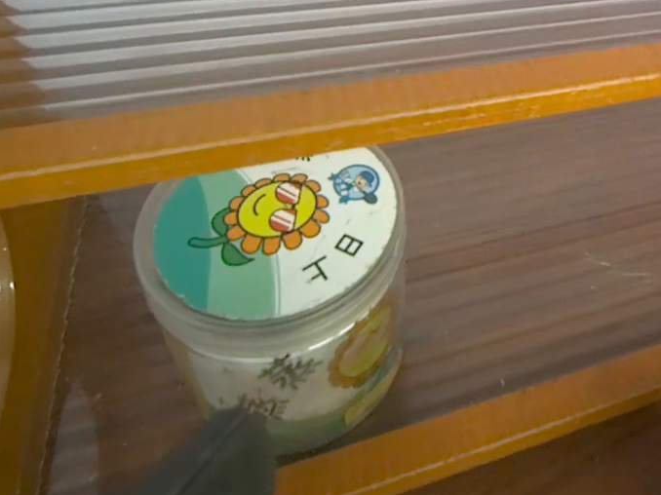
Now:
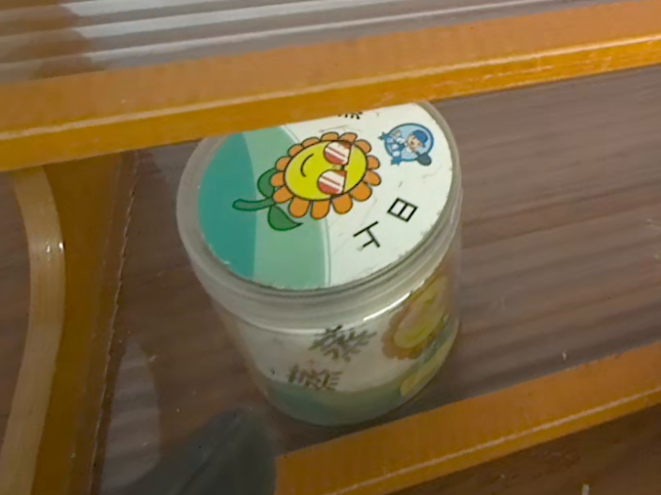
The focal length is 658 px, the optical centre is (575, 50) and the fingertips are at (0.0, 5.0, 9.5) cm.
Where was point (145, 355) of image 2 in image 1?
[87, 394]
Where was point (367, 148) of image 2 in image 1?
[317, 188]
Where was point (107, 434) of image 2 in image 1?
[50, 471]
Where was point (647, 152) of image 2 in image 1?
[586, 190]
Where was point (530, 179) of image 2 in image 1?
[473, 216]
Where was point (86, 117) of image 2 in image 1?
[59, 162]
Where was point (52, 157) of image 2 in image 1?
[27, 199]
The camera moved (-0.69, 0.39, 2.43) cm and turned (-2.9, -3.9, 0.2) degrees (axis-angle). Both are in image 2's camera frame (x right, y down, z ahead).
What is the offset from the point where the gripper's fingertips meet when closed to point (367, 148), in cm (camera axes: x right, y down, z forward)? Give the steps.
Same point in image 1: (317, 188)
Lens distortion: small
With the camera's turn undone = (317, 188) rotated by (2.9, 3.9, -0.2) degrees = (370, 152)
Disparity in y = 152 - 148 = 4 px, too small to triangulate
Depth ≈ 21.5 cm
Right of the camera ≈ -6.8 cm
Down from the camera ≈ 3.0 cm
Offset = (right, down, depth) - fingertips = (-6.8, 3.0, 21.5) - (0.0, 5.0, 9.5) = (-6.8, -2.0, 12.0) cm
Is that point where the fingertips would close? no
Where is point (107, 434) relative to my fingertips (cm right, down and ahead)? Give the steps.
Same point in image 1: (50, 471)
Lens distortion: small, but non-square pixels can throw off triangulation
Depth ≈ 23.9 cm
Right of the camera ≈ -17.1 cm
Down from the camera ≈ 13.0 cm
Offset = (right, down, depth) - fingertips = (-17.1, 13.0, 23.9) - (0.0, 5.0, 9.5) = (-17.1, 8.0, 14.4) cm
Is that point where the fingertips would close? no
